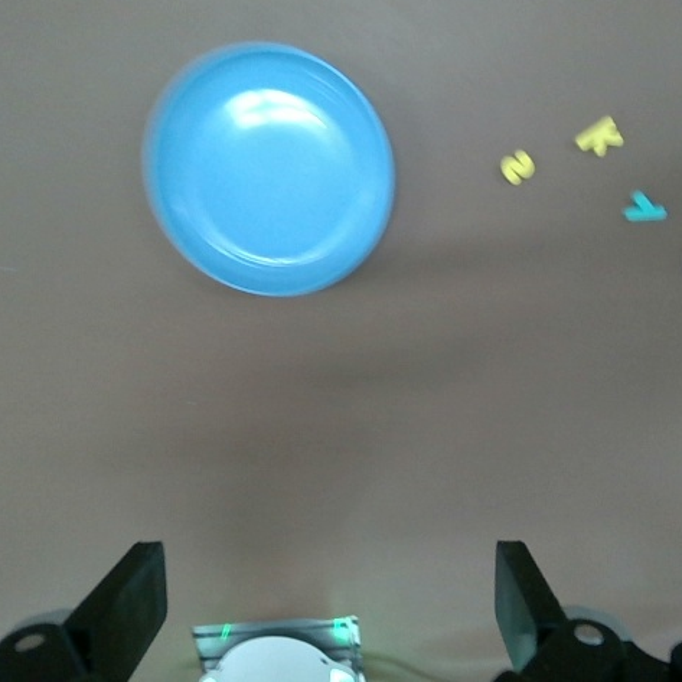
The blue plate at (x=268, y=170) is on the left or the right of the end effector?

Left for the blue plate at (x=268, y=170).

The blue plate at (x=268, y=170) — how far ahead of the fingertips along the approach axis? No need to be exact.

Approx. 32 cm.

Compute the up-down displacement of the blue plate at (x=268, y=170) from the gripper's pointing axis in the gripper frame. No need to be exact.

Roughly 18 cm up.

